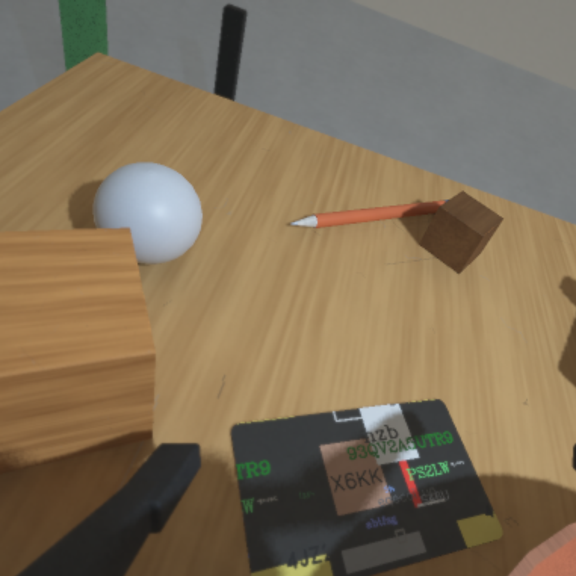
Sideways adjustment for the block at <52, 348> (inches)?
Left by 3.1 in

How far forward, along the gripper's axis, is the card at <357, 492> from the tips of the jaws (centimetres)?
About 2.8 cm

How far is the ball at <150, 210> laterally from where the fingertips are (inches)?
Left by 3.2 in

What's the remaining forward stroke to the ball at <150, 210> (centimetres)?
About 5.4 cm

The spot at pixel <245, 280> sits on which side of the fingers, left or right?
Left

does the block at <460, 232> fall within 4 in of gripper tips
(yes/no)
No

